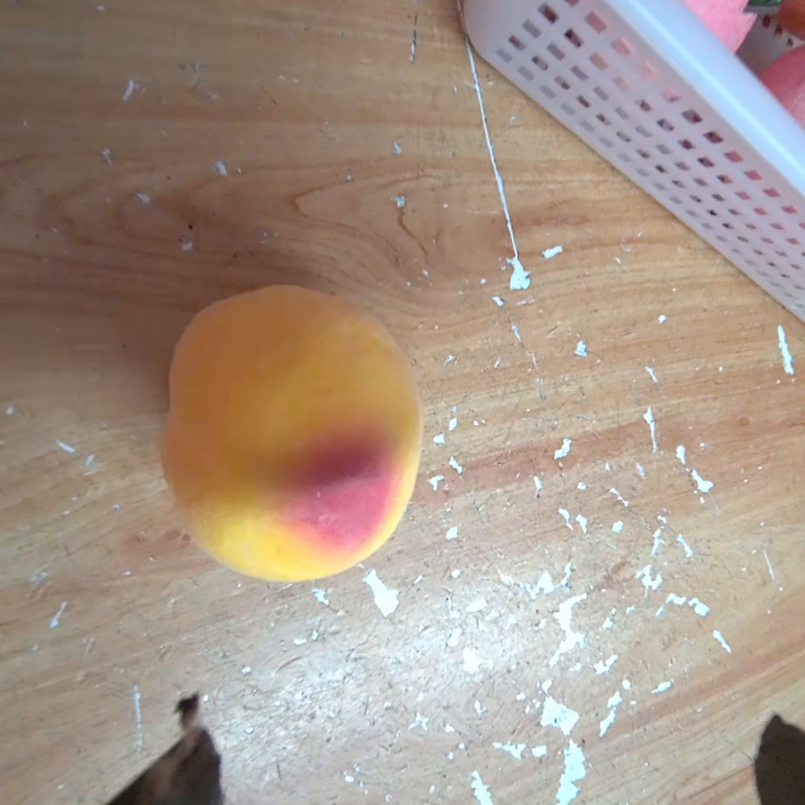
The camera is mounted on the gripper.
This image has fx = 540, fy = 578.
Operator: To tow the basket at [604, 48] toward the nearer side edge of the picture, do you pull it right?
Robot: yes
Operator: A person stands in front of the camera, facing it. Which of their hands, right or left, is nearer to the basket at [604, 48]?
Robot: left
